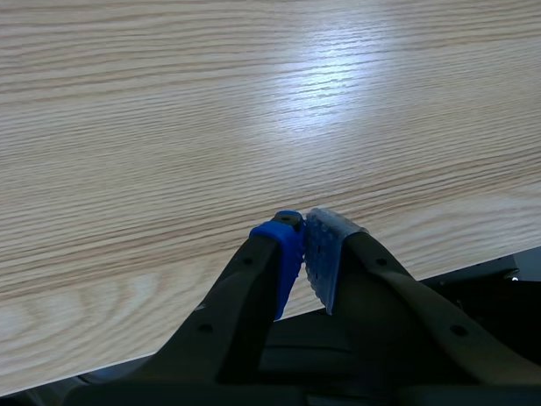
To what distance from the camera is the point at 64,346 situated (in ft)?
0.474

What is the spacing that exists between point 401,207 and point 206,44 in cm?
13.1

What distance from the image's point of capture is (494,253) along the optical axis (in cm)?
17.9

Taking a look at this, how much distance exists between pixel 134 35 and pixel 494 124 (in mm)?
201

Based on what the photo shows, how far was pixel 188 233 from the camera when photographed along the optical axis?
160mm

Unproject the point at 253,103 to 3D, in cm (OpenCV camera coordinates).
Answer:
(-0.8, -5.0, 17.6)

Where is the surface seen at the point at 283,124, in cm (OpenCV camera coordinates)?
(0.7, -4.0, 17.6)

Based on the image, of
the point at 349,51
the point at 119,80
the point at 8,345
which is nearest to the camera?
the point at 8,345

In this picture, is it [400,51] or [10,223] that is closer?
[10,223]

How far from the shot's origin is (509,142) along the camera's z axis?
0.634 ft

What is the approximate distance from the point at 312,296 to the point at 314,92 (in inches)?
4.12

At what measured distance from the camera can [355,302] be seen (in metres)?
0.098

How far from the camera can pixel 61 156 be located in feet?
0.521

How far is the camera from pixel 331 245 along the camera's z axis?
111 millimetres

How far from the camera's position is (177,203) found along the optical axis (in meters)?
0.162

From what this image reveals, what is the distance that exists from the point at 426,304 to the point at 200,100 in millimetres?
141

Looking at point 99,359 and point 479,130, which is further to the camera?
point 479,130

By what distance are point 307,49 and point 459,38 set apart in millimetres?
94

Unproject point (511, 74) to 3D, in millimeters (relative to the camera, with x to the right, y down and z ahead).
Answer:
(144, -77, 202)

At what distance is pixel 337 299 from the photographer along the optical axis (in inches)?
4.34

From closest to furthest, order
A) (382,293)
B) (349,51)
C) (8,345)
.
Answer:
(382,293), (8,345), (349,51)

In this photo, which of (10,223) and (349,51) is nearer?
(10,223)

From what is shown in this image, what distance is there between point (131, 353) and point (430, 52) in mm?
221
